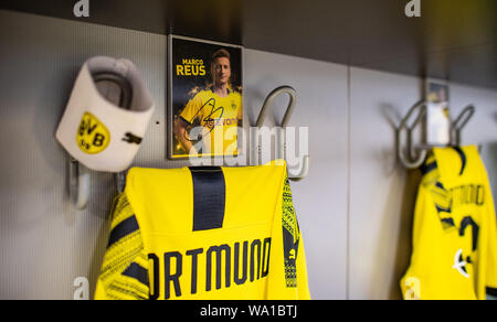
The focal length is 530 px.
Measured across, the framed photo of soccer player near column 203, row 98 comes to 9.4cm.
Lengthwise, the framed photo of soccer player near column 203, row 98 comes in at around 14.5cm.
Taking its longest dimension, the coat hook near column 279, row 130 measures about 12.8cm.
